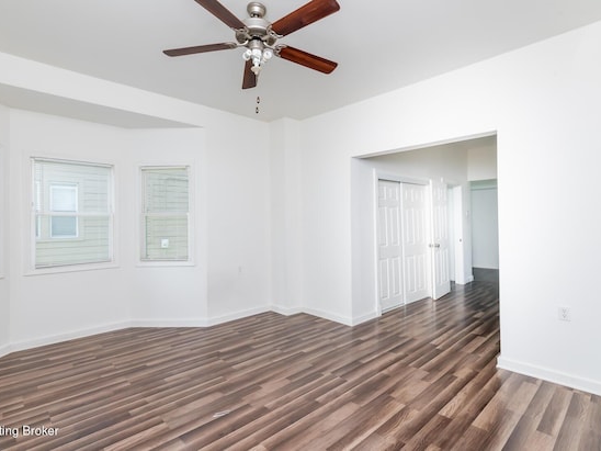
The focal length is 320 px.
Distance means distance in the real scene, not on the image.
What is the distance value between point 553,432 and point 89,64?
15.7 ft

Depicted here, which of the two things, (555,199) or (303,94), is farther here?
(303,94)

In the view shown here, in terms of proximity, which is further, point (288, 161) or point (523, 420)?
point (288, 161)

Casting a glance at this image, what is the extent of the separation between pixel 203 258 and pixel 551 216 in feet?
12.4

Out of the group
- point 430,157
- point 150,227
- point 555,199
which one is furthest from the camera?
point 430,157

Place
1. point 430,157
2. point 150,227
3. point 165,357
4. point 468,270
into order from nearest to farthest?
point 165,357 < point 150,227 < point 430,157 < point 468,270

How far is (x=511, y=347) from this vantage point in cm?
297

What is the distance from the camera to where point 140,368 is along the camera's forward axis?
118 inches

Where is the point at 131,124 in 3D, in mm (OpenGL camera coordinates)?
(-2153, 1279, -3946)

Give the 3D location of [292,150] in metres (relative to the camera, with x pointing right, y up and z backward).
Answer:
(-0.13, 1.13, -4.79)

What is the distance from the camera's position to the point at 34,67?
9.65 feet

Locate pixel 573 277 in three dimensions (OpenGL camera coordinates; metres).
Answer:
(2.23, -0.42, -2.68)

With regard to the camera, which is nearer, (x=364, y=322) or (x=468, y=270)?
(x=364, y=322)

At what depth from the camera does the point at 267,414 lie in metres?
2.29

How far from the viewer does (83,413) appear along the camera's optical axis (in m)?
2.29

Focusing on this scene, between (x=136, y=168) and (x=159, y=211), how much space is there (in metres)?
0.63

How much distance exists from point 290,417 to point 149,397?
1.16 meters

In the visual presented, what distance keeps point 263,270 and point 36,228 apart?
2877mm

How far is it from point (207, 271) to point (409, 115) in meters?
3.17

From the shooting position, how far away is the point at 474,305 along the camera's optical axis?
5050 millimetres

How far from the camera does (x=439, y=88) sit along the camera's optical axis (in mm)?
3373

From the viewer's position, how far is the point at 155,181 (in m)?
4.24

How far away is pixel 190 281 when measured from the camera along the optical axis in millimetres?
4223
